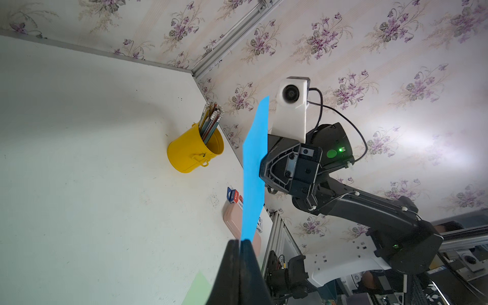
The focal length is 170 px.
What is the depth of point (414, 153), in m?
0.66
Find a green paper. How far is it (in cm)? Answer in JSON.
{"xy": [200, 288], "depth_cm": 36.3}
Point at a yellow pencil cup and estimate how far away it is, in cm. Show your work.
Location: (188, 154)
Edge pixels: (173, 166), (218, 130)
Span in the image = √((218 - 173)² + (166 - 130)²) = 58 px
Real span ≈ 14.4 cm
Depth = focal length · real span / span in the image = 170 · 14.4 / 58 = 42.2 cm
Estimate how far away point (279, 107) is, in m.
0.24
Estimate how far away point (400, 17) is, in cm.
56.3
